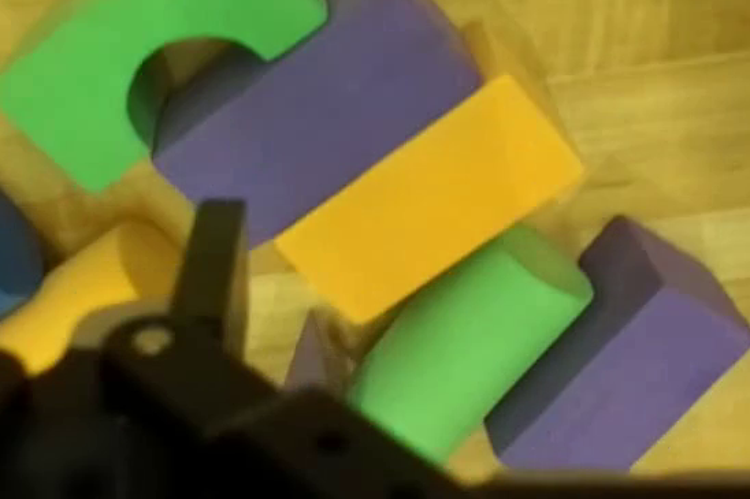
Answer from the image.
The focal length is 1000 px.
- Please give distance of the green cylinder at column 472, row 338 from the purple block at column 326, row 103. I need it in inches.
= 3
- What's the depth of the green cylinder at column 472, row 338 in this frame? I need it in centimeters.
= 26
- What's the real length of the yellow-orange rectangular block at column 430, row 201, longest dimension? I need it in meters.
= 0.07
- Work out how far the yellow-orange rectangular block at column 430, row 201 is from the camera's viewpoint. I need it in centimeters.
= 25
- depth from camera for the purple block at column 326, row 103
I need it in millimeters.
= 236
